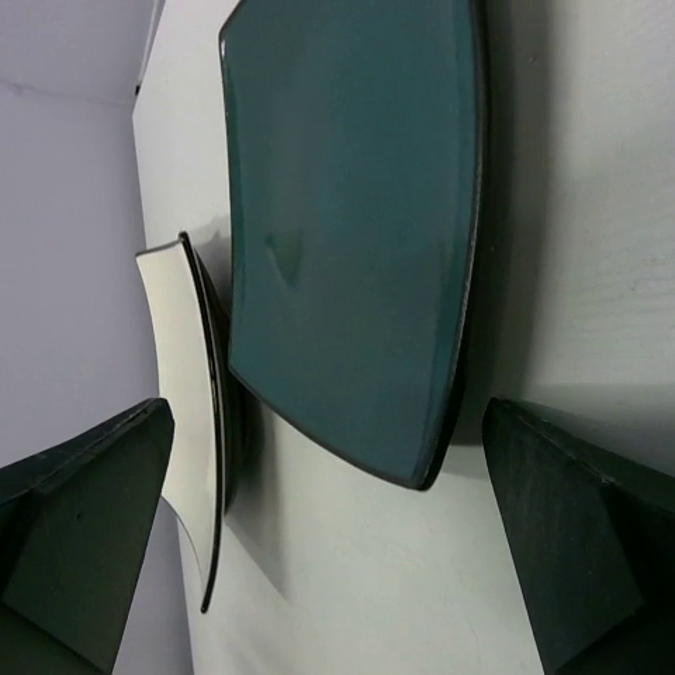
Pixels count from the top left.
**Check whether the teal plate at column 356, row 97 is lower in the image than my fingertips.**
no

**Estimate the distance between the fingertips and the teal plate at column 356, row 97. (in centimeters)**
roughly 9.8 cm

